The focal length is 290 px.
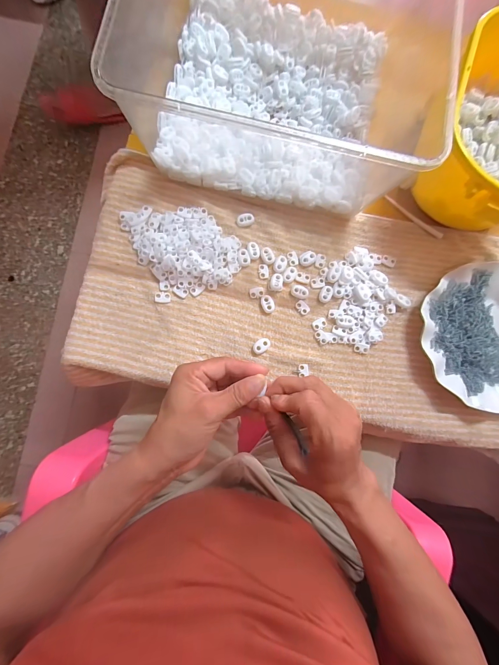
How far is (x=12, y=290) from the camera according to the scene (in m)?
0.817

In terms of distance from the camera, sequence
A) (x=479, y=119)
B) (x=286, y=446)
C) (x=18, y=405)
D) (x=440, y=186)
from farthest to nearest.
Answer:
(x=18, y=405)
(x=479, y=119)
(x=440, y=186)
(x=286, y=446)

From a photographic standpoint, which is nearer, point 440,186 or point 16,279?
point 440,186

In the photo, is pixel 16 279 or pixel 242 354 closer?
pixel 242 354

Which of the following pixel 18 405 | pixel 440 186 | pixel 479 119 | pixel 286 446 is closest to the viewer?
pixel 286 446

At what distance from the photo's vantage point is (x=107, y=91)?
23.0cm

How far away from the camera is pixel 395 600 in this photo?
10.78 inches

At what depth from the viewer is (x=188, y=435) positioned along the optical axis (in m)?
0.249

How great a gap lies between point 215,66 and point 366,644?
66.3 centimetres

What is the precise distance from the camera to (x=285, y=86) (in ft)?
1.238

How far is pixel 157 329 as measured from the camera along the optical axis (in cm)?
34.6

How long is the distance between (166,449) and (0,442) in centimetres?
80.6

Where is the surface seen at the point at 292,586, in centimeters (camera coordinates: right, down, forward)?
(3.8, 22.4, 25.4)

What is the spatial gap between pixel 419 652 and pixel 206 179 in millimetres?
535

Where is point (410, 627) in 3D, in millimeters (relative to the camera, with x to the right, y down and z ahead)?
(153, 279, 274)

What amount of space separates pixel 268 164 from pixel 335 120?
115 mm

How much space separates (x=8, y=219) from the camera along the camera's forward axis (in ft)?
2.748

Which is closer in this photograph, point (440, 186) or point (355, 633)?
point (355, 633)

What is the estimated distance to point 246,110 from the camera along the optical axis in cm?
37.9

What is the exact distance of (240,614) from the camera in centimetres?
22.6

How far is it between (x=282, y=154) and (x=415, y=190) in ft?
0.587

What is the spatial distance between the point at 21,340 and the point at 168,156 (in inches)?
29.61

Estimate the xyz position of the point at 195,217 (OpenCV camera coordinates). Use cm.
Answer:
(-6.7, -14.4, 36.1)
